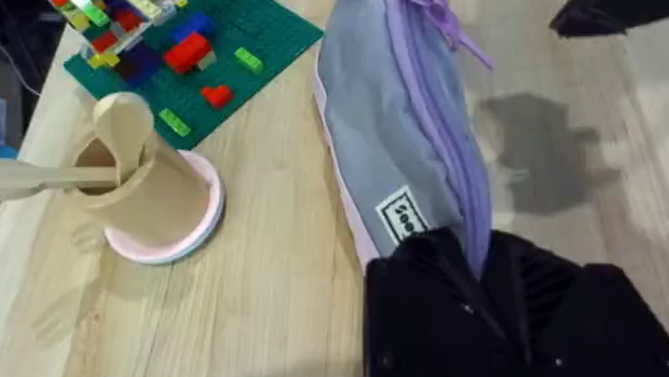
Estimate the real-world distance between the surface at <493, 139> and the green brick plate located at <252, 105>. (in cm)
17.6 centimeters.
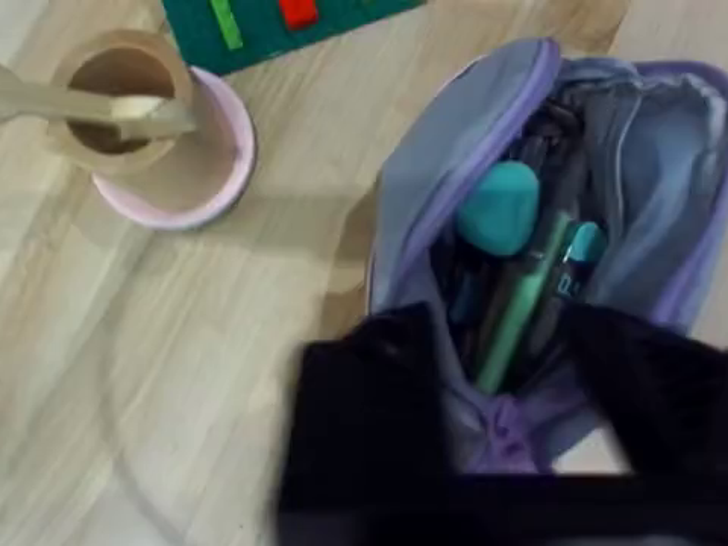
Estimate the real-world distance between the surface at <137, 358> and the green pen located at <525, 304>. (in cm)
18.8 centimeters.
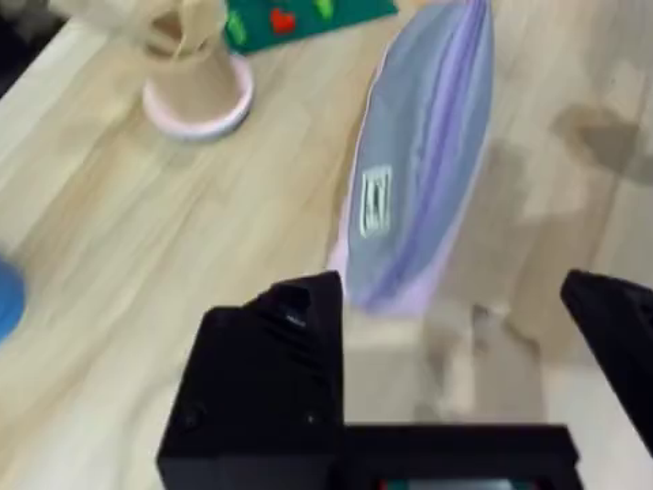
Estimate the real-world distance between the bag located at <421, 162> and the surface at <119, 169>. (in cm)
22.6 centimeters.
